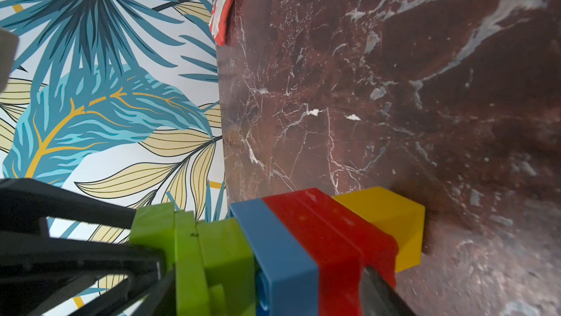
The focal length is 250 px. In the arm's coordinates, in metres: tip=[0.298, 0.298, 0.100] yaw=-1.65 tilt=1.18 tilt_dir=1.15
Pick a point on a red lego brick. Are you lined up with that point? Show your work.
Red lego brick: pixel (338, 260)
Spot straight below the gripper: (403, 238)
Gap right in the picture ~ 0.011 m, ignoring height (the point only appears left of the landing spot because of the viewpoint)
Gap up in the picture ~ 0.008 m, ignoring height (the point only appears below the landing spot because of the viewpoint)
Picture right, in the arm's axes = (cos(yaw), sin(yaw)) = (cos(-1.65), sin(-1.65)) = (-0.079, -0.997)
Picture up, in the arm's axes = (-sin(yaw), cos(yaw)) = (0.997, -0.079)
Move = gap right * picture right + gap up * picture up = 0.011 * (-0.079, -0.997) + 0.008 * (0.997, -0.079) = (0.007, -0.012) m
Goal = tip + move = (0.298, 0.298) + (0.007, -0.012) = (0.305, 0.286) m
Distance to move = sqrt(0.007**2 + (-0.012)**2) = 0.014 m
Lined up (within 0.02 m)? 0.014 < 0.02, so yes
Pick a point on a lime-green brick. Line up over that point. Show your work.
Lime-green brick: pixel (226, 251)
Spot straight below the gripper: (403, 238)
Gap right in the picture ~ -0.011 m
Gap up in the picture ~ 0.008 m, ignoring height (the point only appears below the landing spot because of the viewpoint)
Picture right, in the arm's axes = (cos(yaw), sin(yaw)) = (cos(-1.65), sin(-1.65)) = (-0.079, -0.997)
Picture up, in the arm's axes = (-sin(yaw), cos(yaw)) = (0.997, -0.079)
Move = gap right * picture right + gap up * picture up = -0.011 * (-0.079, -0.997) + 0.008 * (0.997, -0.079) = (0.009, 0.010) m
Goal = tip + move = (0.298, 0.298) + (0.009, 0.010) = (0.307, 0.308) m
Distance to move = sqrt(0.009**2 + 0.010**2) = 0.013 m
Lined up before moving (within 0.02 m)? 0.013 < 0.02, so yes
